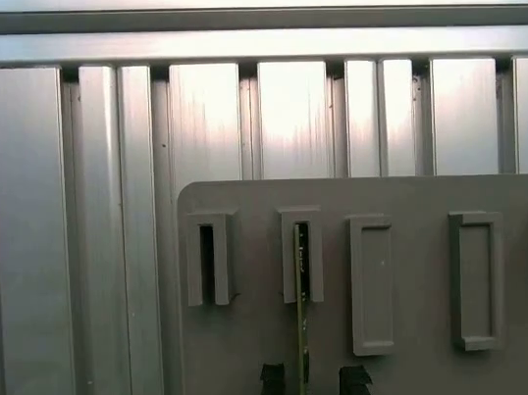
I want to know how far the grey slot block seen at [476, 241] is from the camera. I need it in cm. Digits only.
16.4
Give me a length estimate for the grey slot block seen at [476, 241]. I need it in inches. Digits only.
2.3
